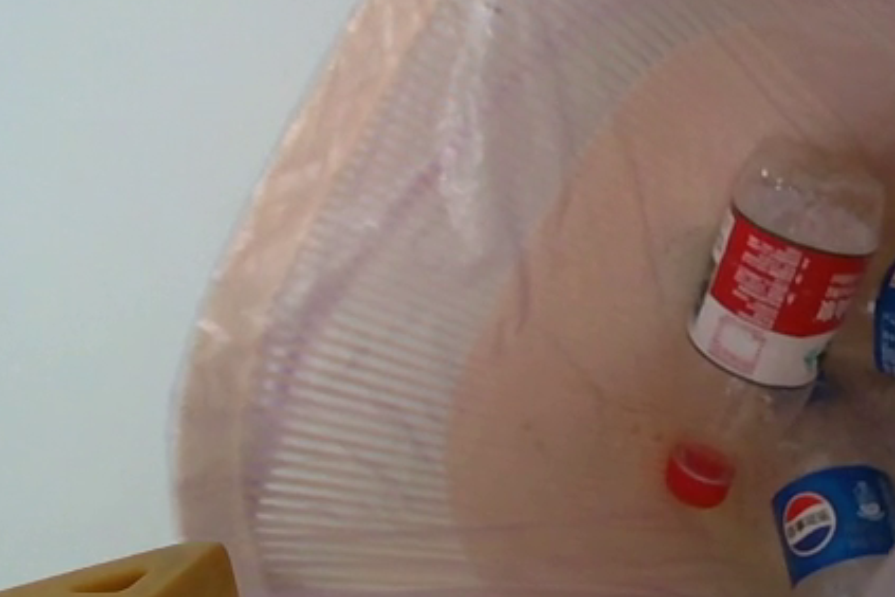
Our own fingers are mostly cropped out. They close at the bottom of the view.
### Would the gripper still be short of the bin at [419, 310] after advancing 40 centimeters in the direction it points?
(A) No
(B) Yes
A

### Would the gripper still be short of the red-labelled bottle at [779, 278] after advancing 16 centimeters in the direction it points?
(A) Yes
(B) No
A

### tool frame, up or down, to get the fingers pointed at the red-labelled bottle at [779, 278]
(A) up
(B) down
B

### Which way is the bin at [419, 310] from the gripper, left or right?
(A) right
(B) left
B

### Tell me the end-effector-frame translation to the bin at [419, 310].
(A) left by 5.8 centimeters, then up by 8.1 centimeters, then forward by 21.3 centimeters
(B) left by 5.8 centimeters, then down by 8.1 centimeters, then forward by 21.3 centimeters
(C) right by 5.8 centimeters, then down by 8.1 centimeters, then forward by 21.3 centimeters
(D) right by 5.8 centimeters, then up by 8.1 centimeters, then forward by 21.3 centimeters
B

